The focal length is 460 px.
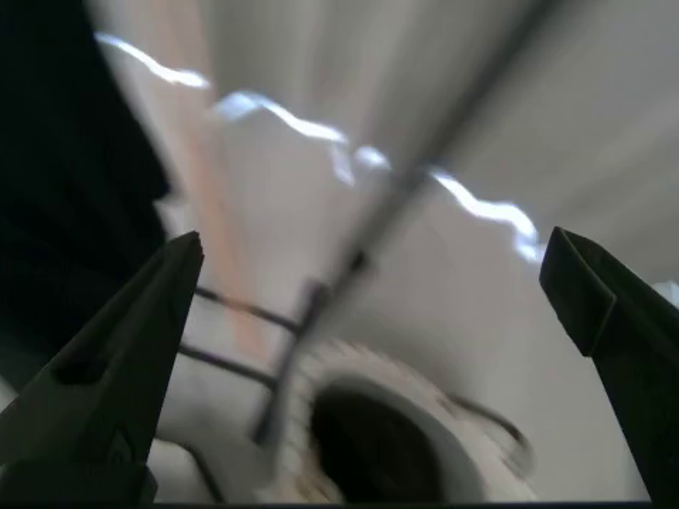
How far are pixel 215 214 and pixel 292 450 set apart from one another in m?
0.719

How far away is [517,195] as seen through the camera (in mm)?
1353

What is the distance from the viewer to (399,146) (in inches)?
49.57

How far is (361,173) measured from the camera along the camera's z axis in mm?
1334

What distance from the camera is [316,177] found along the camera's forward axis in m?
1.296

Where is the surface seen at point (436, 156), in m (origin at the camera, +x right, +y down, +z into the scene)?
(0.278, -0.282, 1.318)

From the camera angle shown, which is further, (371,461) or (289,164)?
(289,164)

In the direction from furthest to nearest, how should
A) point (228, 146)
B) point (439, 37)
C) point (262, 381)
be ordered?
point (228, 146) > point (262, 381) > point (439, 37)

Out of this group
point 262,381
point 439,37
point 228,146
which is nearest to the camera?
point 439,37

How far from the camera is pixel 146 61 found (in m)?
1.286

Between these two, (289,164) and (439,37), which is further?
(289,164)

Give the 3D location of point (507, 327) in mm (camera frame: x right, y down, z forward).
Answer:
(474, 206, 1297)

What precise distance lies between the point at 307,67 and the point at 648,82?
78.9 cm

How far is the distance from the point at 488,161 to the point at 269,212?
2.022ft

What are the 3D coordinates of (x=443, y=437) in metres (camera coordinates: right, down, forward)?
(0.199, 0.350, 0.875)

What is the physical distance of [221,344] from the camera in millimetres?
1093

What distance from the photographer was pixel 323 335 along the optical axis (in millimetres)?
1155

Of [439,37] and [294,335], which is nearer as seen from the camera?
[439,37]

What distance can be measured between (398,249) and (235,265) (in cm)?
44.8

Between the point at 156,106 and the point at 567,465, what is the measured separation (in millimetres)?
1470

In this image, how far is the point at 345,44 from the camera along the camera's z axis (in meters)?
1.142

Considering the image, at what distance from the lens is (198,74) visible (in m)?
1.306

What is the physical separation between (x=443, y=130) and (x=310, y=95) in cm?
39.5
